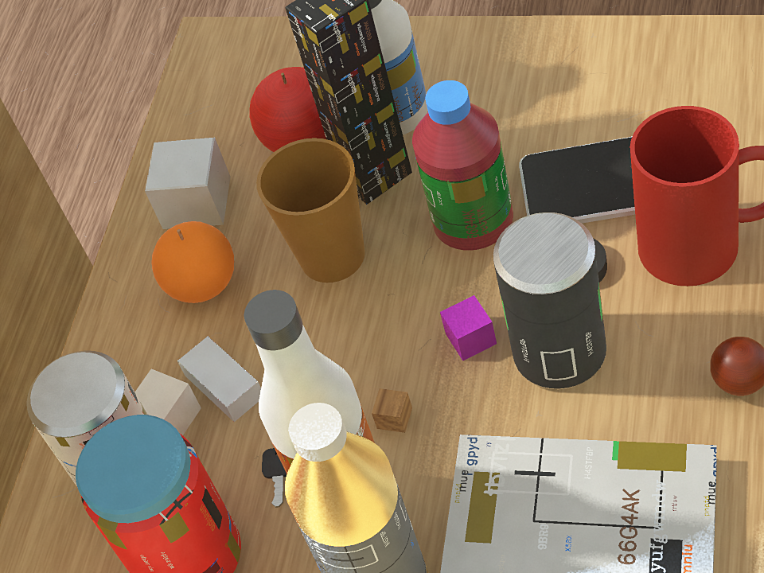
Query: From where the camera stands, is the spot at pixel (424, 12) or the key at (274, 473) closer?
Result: The key at (274, 473)
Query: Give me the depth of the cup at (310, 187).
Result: 45.1 inches
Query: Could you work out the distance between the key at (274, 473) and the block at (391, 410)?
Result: 3.7 inches
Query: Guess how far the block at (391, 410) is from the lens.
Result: 41.4 inches
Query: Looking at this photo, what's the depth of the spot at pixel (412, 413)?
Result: 42.2 inches
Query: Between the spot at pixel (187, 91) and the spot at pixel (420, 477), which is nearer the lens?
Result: The spot at pixel (420, 477)
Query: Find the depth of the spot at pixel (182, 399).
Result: 42.5 inches
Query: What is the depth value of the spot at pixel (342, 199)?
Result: 42.4 inches
